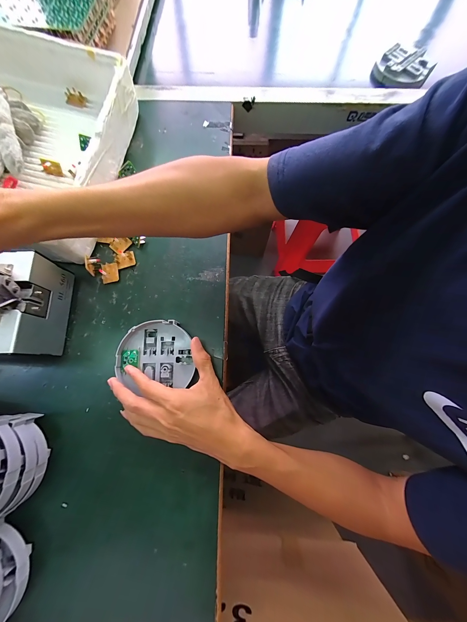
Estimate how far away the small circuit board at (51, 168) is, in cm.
34.6
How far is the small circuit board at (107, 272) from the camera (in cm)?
33.6
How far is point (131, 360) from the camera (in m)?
0.294
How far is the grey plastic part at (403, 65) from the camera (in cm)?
45.3
